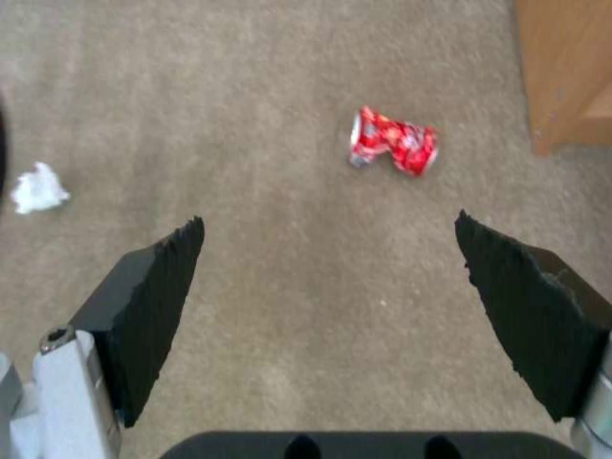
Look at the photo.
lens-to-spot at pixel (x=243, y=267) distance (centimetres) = 46.3
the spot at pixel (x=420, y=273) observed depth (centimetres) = 42.4
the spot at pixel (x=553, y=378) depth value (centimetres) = 8.1
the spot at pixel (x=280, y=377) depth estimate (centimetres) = 41.8
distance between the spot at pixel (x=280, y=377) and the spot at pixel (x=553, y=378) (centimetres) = 37.1
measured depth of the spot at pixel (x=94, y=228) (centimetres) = 51.4
